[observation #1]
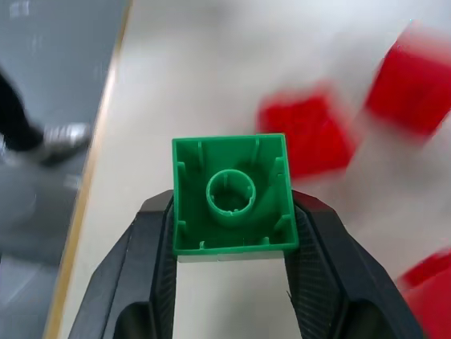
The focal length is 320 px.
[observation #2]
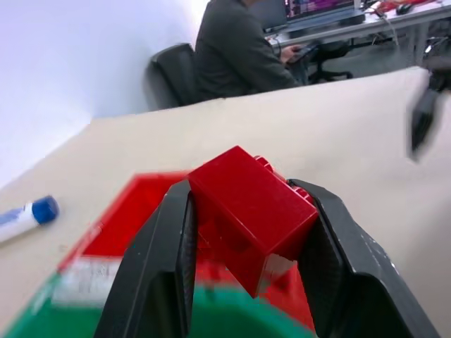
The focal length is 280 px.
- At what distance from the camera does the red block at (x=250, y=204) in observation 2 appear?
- I'd estimate 7.7 centimeters.
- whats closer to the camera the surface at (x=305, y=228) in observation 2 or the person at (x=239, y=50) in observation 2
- I'd say the surface at (x=305, y=228) in observation 2.
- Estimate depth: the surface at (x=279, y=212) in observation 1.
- Estimated at 8.4 centimeters.
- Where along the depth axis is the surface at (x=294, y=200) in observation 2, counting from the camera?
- Estimated at 7.5 centimeters.
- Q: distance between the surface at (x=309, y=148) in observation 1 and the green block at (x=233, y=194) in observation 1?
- roughly 4.7 centimeters
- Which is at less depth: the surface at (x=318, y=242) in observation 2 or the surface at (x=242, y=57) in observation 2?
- The surface at (x=318, y=242) in observation 2 sits closer.
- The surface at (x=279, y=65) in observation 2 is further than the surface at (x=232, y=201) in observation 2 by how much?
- 84.5 centimeters.
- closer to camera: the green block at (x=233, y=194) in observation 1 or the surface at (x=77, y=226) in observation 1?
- I'd say the green block at (x=233, y=194) in observation 1.
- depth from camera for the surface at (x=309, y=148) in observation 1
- Its depth is about 12.5 centimeters.
